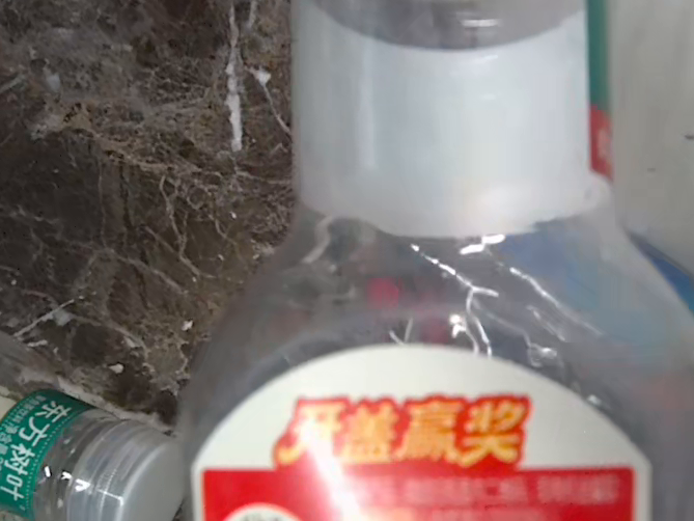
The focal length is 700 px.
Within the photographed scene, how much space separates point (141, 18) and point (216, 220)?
4.87 inches

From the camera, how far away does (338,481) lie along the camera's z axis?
2.55 inches

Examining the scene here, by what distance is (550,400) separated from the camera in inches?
2.48

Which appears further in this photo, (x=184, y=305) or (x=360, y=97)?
(x=184, y=305)

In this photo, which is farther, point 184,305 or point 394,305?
point 184,305

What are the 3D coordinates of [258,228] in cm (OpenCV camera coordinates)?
(-3.6, -1.0, 32.0)

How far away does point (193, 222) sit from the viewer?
1.069 feet

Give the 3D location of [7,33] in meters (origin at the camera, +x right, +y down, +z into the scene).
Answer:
(-0.161, -0.098, 0.397)

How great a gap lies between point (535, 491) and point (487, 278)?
0.020m

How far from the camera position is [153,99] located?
36.4 cm

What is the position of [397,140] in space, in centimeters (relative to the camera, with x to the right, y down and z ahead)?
(0.6, -1.1, 7.6)

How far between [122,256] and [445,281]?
0.272 metres

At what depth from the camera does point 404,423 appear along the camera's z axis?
2.53 inches

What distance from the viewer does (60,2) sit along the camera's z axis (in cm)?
40.3

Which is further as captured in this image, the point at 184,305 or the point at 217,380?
the point at 184,305

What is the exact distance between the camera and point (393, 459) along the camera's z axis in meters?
0.064

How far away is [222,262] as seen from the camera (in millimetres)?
314

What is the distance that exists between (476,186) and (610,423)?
27 mm

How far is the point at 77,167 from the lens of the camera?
34.9cm

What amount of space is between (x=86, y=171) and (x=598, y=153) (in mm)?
304
